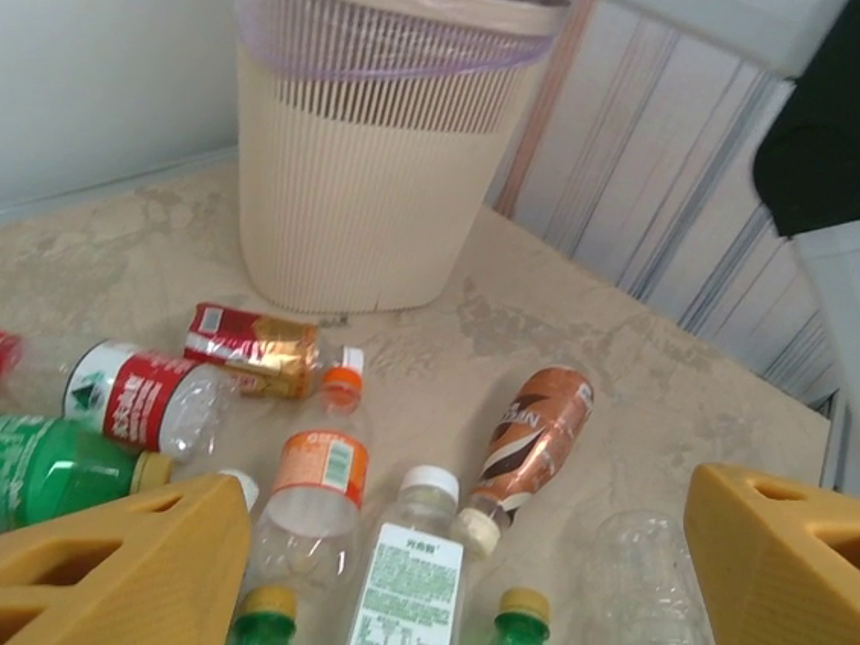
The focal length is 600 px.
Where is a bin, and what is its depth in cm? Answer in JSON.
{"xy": [356, 175], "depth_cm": 45.0}
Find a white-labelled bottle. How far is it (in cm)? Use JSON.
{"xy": [410, 563], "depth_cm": 34.7}
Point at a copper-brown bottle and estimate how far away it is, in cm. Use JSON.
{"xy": [531, 434], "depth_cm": 43.5}
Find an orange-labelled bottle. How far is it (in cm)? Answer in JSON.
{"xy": [318, 472], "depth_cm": 35.7}
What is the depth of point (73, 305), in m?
0.476
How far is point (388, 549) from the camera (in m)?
0.350
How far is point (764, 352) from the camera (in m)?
0.722
